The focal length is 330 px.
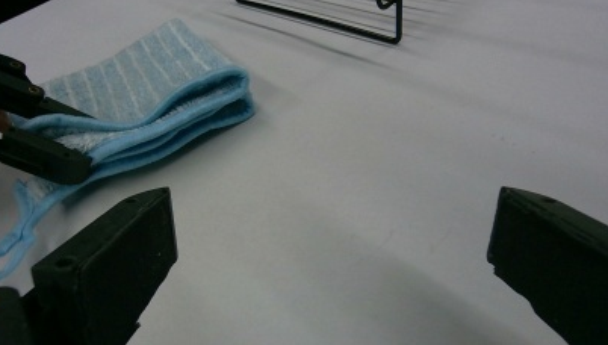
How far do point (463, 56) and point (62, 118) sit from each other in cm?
25.3

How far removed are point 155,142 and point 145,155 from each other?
12 millimetres

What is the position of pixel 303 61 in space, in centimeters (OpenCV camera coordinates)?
(-0.1, -8.5, 25.3)

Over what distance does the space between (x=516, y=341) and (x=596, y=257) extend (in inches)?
2.83

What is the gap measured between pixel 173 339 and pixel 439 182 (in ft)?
0.466

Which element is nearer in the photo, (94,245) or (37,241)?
(94,245)

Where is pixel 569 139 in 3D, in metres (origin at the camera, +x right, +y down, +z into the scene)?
(0.131, -0.016, 0.163)

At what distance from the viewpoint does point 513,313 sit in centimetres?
12.1

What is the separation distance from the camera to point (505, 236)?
0.083 meters

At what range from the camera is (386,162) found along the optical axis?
177 mm

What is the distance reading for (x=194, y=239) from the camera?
0.170 meters

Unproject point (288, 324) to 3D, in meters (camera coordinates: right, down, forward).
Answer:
(-0.007, 0.063, 0.135)

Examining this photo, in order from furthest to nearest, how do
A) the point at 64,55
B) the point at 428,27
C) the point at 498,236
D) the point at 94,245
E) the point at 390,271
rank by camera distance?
the point at 64,55
the point at 428,27
the point at 390,271
the point at 498,236
the point at 94,245

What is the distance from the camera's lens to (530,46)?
21.3 cm

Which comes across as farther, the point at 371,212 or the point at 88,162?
the point at 88,162

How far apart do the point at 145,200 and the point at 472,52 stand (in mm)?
224

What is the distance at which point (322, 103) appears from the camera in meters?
0.218

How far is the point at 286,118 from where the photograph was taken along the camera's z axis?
215 mm

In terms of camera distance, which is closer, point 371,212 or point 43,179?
point 371,212

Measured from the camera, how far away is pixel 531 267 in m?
0.077

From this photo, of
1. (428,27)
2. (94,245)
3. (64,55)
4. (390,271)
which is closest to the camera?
(94,245)

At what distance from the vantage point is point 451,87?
0.666ft
